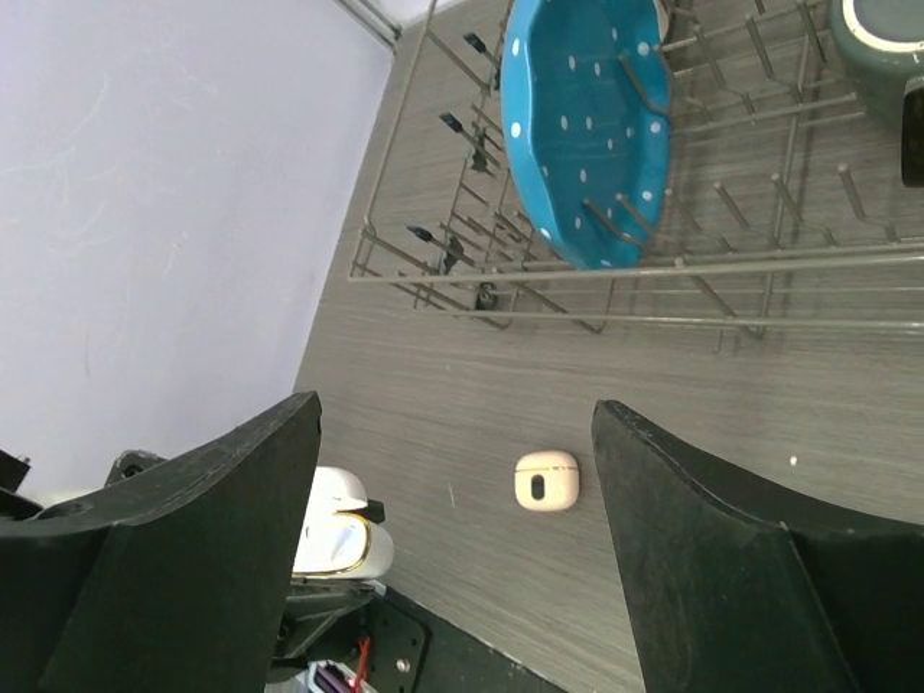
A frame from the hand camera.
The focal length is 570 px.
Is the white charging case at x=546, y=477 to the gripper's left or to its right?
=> Right
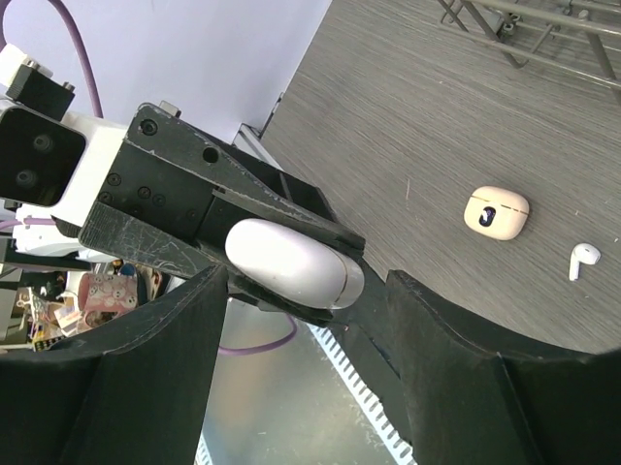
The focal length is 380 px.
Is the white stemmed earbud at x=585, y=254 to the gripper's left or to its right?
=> Right
